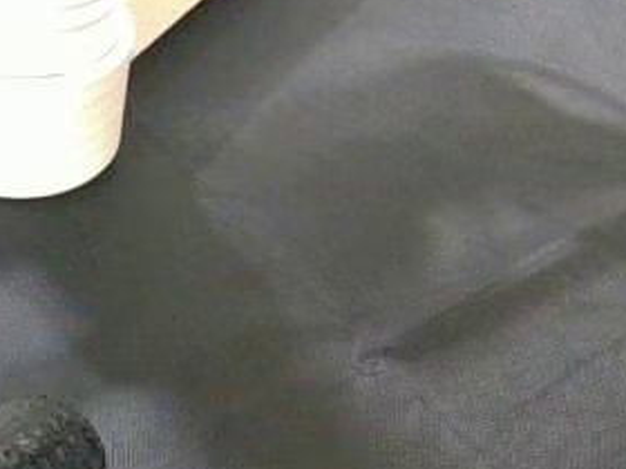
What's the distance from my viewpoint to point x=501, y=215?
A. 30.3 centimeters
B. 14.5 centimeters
A
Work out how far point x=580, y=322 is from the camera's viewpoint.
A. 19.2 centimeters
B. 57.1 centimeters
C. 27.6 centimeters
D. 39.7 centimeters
C
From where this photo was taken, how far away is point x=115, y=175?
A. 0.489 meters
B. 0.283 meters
B
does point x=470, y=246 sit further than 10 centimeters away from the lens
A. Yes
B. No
A
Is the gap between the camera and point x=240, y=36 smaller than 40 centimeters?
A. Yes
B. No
A
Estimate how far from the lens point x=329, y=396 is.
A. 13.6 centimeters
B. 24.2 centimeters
B
